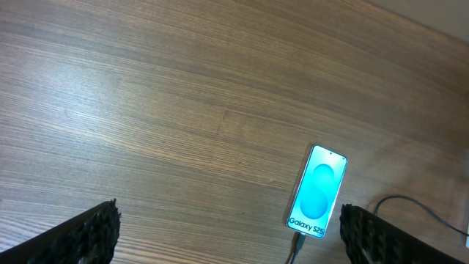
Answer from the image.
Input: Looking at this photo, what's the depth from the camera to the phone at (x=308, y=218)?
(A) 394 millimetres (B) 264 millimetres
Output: A
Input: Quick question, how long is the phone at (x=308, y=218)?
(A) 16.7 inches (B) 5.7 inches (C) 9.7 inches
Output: B
